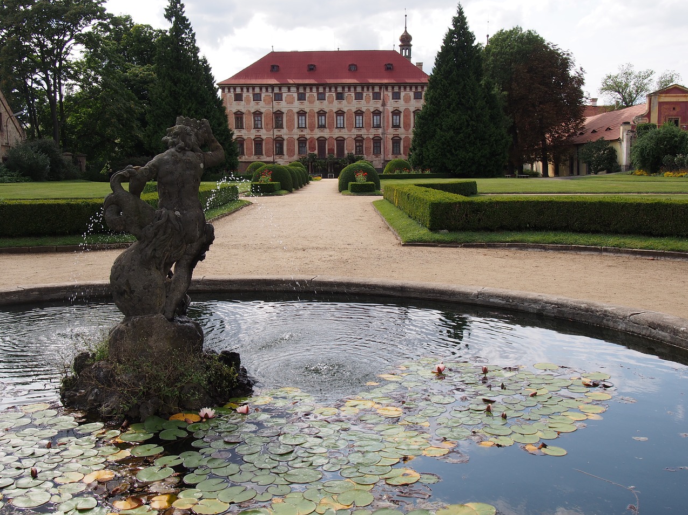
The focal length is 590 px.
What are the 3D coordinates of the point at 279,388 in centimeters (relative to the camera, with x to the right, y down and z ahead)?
(-48, 98, 437)

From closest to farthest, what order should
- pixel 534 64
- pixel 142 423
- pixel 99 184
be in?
pixel 142 423 → pixel 99 184 → pixel 534 64

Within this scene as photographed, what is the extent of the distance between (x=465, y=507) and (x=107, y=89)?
4108 cm

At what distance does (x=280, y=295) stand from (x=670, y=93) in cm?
4653

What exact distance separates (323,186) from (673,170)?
67.6 ft

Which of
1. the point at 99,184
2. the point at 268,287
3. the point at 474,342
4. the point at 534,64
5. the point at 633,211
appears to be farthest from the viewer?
the point at 534,64

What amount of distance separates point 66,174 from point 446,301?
1318 inches

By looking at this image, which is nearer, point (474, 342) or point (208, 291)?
point (474, 342)

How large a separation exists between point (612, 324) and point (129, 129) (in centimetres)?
3965

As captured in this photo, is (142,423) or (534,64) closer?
(142,423)

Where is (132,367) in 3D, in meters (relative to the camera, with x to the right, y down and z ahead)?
(-1.43, 0.75, 3.96)

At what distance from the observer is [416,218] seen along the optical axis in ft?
47.2

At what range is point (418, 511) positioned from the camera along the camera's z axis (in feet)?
9.02

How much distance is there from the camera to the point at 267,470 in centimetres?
313

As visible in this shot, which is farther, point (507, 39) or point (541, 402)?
point (507, 39)

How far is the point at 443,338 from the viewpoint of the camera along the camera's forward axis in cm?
563

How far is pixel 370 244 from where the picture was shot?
477 inches

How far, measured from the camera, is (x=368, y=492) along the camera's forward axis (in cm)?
290

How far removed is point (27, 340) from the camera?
217 inches

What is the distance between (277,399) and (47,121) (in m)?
47.3

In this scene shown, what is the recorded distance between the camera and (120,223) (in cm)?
424

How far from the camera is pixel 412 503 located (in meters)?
2.83

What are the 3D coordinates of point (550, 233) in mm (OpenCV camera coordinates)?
(4307, -507, 12207)
